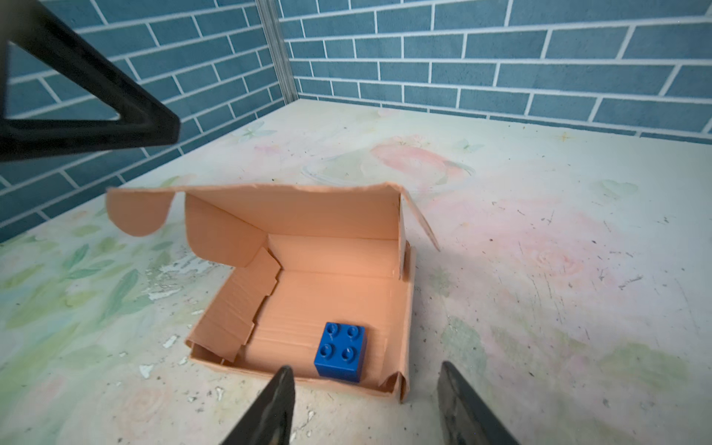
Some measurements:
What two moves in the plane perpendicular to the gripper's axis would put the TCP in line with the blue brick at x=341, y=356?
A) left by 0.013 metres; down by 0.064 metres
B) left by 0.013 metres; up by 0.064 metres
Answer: A
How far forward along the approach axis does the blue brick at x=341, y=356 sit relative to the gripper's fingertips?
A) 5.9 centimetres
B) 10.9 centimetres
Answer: A
